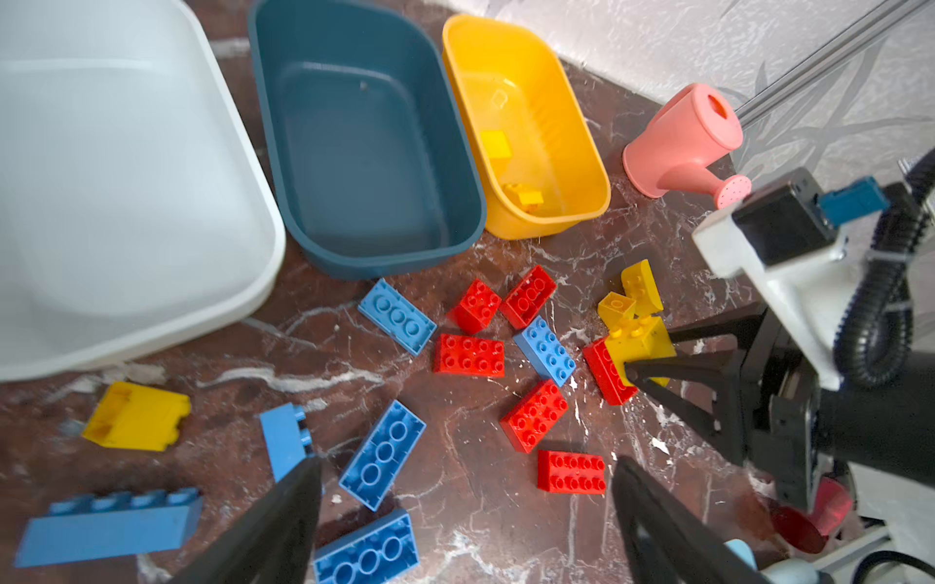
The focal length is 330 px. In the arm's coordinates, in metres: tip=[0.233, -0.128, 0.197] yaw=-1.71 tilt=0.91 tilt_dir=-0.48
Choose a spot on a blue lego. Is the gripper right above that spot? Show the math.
Blue lego: pixel (371, 471)
Going straight down, the gripper lands at: (367, 449)
Gap right in the image ≈ 0.004 m
Gap up in the image ≈ -0.015 m
Image right, in the arm's axes = (cos(yaw), sin(yaw)) = (cos(-1.71), sin(-1.71)) = (-0.139, -0.990)
Image up, in the arm's axes = (-sin(yaw), cos(yaw)) = (0.990, -0.139)
Move = gap right * image right + gap up * image up = 0.004 * (-0.139, -0.990) + (-0.015) * (0.990, -0.139) = (-0.015, -0.002) m
Target = tip + move = (0.233, -0.128) + (-0.015, -0.002) = (0.218, -0.130) m
Distance to move = sqrt((-0.015)^2 + (-0.002)^2) = 0.015 m
Lined up (within 0.02 m)? 0.015 < 0.02, so yes
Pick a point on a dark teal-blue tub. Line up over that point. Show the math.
Dark teal-blue tub: pixel (375, 173)
Going straight down, the gripper lands at: (367, 449)
Gap right in the image ≈ -0.016 m (measured in the arm's xy plane; from this camera angle, the point appears right of the landing spot)
Gap up in the image ≈ 0.236 m
Image right, in the arm's axes = (cos(yaw), sin(yaw)) = (cos(-1.71), sin(-1.71)) = (-0.139, -0.990)
Image up, in the arm's axes = (-sin(yaw), cos(yaw)) = (0.990, -0.139)
Move = gap right * image right + gap up * image up = -0.016 * (-0.139, -0.990) + 0.236 * (0.990, -0.139) = (0.236, -0.017) m
Target = tip + move = (0.233, -0.128) + (0.236, -0.017) = (0.469, -0.145) m
Distance to move = sqrt(0.236^2 + (-0.017)^2) = 0.237 m
Already lined up (within 0.02 m)? 0.237 >= 0.02, so no
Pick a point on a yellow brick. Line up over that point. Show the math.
Yellow brick: pixel (138, 414)
Going straight down, the gripper lands at: (367, 449)
Gap right in the image ≈ -0.135 m
Gap up in the image ≈ 0.020 m
Image right, in the arm's axes = (cos(yaw), sin(yaw)) = (cos(-1.71), sin(-1.71)) = (-0.139, -0.990)
Image up, in the arm's axes = (-sin(yaw), cos(yaw)) = (0.990, -0.139)
Move = gap right * image right + gap up * image up = -0.135 * (-0.139, -0.990) + 0.020 * (0.990, -0.139) = (0.039, 0.131) m
Target = tip + move = (0.233, -0.128) + (0.039, 0.131) = (0.272, 0.003) m
Distance to move = sqrt(0.039^2 + 0.131^2) = 0.137 m
Already lined up (within 0.02 m)? 0.137 >= 0.02, so no
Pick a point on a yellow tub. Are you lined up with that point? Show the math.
Yellow tub: pixel (543, 175)
Going straight down, the gripper lands at: (367, 449)
Gap right in the image ≈ 0.196 m
Gap up in the image ≈ 0.303 m
Image right, in the arm's axes = (cos(yaw), sin(yaw)) = (cos(-1.71), sin(-1.71)) = (-0.139, -0.990)
Image up, in the arm's axes = (-sin(yaw), cos(yaw)) = (0.990, -0.139)
Move = gap right * image right + gap up * image up = 0.196 * (-0.139, -0.990) + 0.303 * (0.990, -0.139) = (0.273, -0.236) m
Target = tip + move = (0.233, -0.128) + (0.273, -0.236) = (0.506, -0.364) m
Distance to move = sqrt(0.273^2 + (-0.236)^2) = 0.361 m
Lined up (within 0.02 m)? 0.361 >= 0.02, so no
